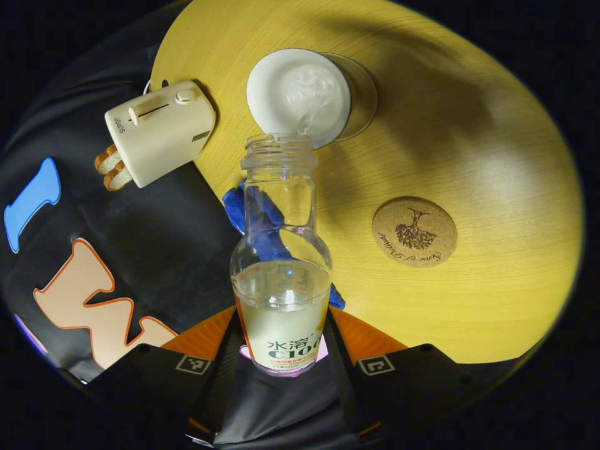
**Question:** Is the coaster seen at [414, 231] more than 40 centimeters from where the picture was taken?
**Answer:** No

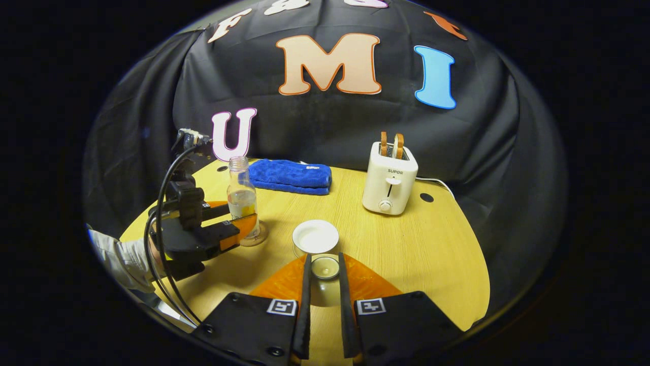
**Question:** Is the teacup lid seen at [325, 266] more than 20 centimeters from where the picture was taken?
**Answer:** No

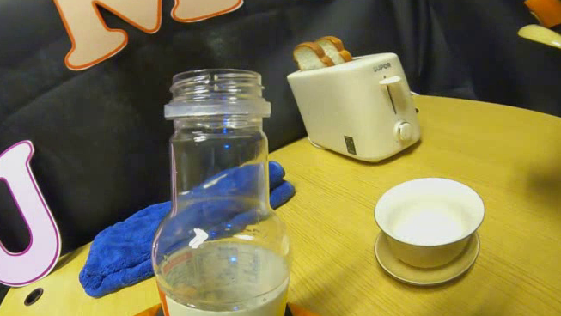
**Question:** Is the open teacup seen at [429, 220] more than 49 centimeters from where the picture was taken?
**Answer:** No

